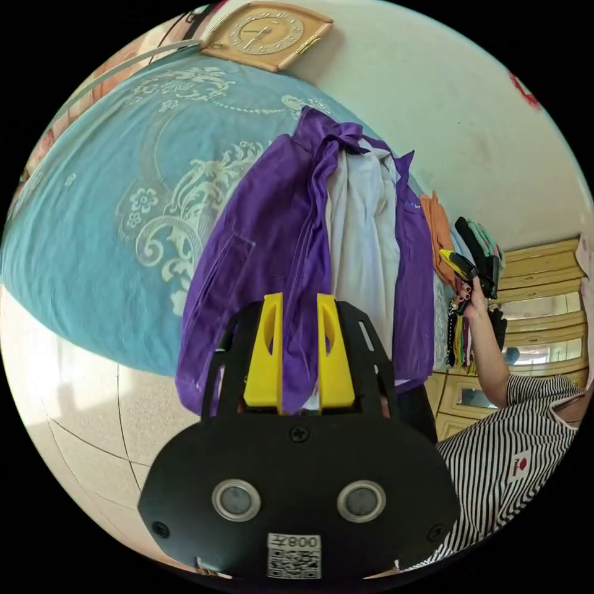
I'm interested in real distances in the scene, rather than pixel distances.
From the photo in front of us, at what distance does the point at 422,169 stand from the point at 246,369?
3.796 feet

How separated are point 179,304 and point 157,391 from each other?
26.50 inches

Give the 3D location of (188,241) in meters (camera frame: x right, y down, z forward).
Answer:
(-0.131, -0.072, 0.173)

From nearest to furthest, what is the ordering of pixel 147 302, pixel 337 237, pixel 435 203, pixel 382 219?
pixel 147 302, pixel 337 237, pixel 382 219, pixel 435 203

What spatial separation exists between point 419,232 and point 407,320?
0.340m

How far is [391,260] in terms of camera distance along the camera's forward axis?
1.318 feet

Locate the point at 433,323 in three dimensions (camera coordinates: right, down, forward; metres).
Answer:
(0.479, 0.075, 0.512)

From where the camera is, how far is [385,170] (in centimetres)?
45.6

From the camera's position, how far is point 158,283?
0.153 metres

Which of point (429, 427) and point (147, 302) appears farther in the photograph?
point (429, 427)

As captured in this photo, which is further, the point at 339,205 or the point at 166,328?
the point at 339,205

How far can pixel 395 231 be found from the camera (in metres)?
0.431

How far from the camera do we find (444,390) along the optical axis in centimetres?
115.8

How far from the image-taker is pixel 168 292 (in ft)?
0.522

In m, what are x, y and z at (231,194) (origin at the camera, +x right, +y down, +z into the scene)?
(-0.095, -0.150, 0.205)

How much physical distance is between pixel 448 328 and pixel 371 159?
0.872 meters

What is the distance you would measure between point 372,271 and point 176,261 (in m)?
0.332

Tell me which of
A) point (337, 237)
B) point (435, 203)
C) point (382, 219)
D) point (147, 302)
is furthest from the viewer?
point (435, 203)

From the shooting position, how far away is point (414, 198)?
51.3cm

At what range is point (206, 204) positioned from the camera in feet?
0.603

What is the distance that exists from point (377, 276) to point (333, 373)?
311mm

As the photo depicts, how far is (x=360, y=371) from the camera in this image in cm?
7.2
